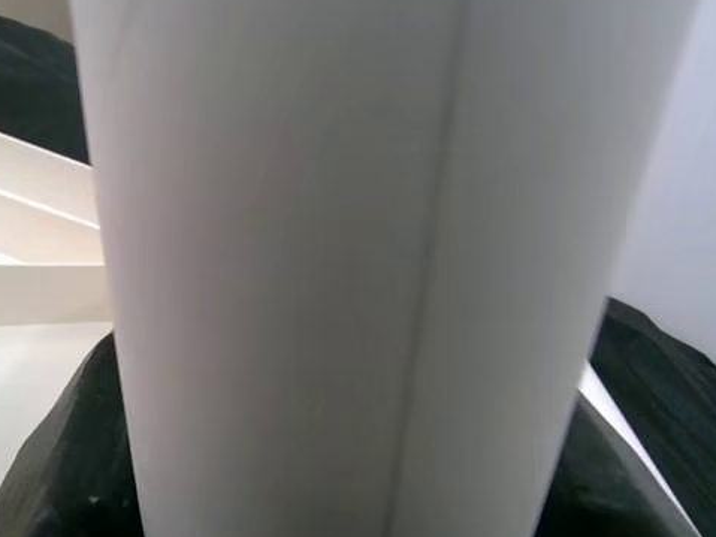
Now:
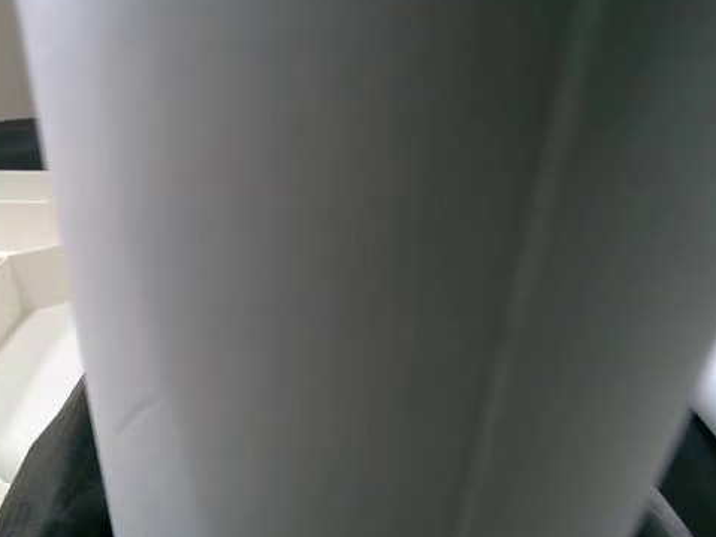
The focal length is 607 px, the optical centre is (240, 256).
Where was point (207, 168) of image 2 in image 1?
out of view
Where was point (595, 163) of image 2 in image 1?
out of view
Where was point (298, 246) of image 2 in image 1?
out of view
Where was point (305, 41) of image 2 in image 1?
out of view
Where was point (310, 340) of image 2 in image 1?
out of view
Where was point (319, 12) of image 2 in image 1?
out of view
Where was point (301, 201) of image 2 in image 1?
out of view
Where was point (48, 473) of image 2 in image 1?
on the gripper
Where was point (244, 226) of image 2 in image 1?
out of view
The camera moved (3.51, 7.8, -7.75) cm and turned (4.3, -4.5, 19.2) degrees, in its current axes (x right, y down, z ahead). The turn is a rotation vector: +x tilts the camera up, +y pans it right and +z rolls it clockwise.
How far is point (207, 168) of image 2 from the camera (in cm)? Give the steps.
Match in image 1: out of view, so can't triangulate
Depth ≈ 4.3 cm
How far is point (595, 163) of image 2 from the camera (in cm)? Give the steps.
Match in image 1: out of view, so can't triangulate
Depth ≈ 4.1 cm
